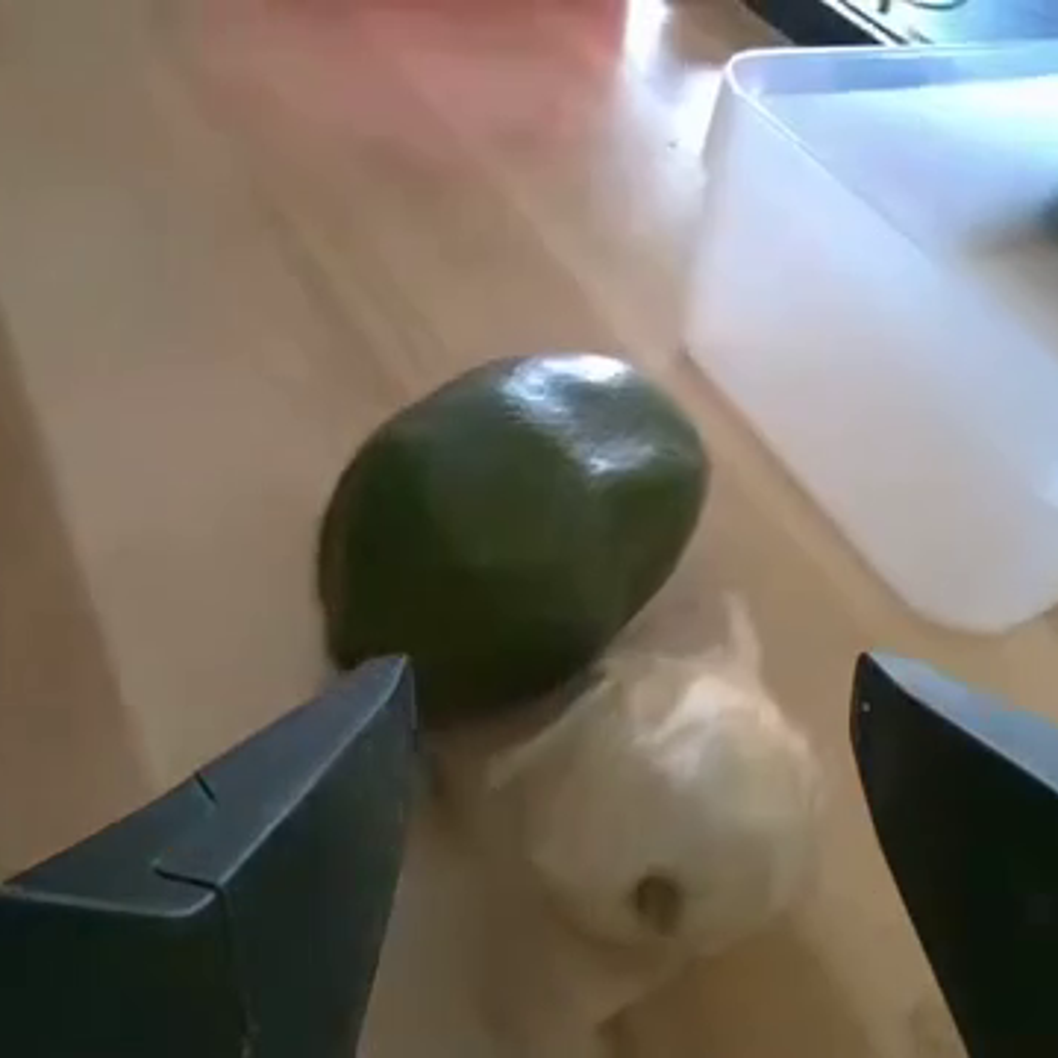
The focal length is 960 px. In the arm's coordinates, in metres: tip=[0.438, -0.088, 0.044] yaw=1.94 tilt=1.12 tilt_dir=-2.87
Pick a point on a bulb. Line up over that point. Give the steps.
Bulb: pixel (665, 794)
Going straight down, the gripper lands at: (612, 779)
Error right in the picture ≈ 0.007 m
Error up in the picture ≈ -0.002 m
Picture right, in the arm's axes = (cos(yaw), sin(yaw)) = (cos(1.94), sin(1.94)) = (-0.361, 0.933)
Picture up, in the arm's axes = (-sin(yaw), cos(yaw)) = (-0.933, -0.361)
Move = error right · picture right + error up · picture up = 0.007 · (-0.361, 0.933) + (-0.002) · (-0.933, -0.361) = (-0.001, 0.007) m
Target = tip + move = (0.438, -0.088) + (-0.001, 0.007) = (0.437, -0.081) m
Length of the move = √((-0.001)² + 0.007²) = 0.007 m
Already lined up (within 0.02 m)? 0.007 < 0.02, so yes
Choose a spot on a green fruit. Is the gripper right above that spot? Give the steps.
Green fruit: pixel (518, 530)
Going straight down, the gripper lands at: (612, 779)
Error right in the picture ≈ -0.014 m
Error up in the picture ≈ 0.035 m
Picture right, in the arm's axes = (cos(yaw), sin(yaw)) = (cos(1.94), sin(1.94)) = (-0.361, 0.933)
Picture up, in the arm's axes = (-sin(yaw), cos(yaw)) = (-0.933, -0.361)
Move = error right · picture right + error up · picture up = -0.014 · (-0.361, 0.933) + 0.035 · (-0.933, -0.361) = (-0.028, -0.026) m
Target = tip + move = (0.438, -0.088) + (-0.028, -0.026) = (0.410, -0.114) m
Length of the move = √((-0.028)² + (-0.026)²) = 0.038 m
Lined up (within 0.02 m)? 0.038 ≥ 0.02, so no
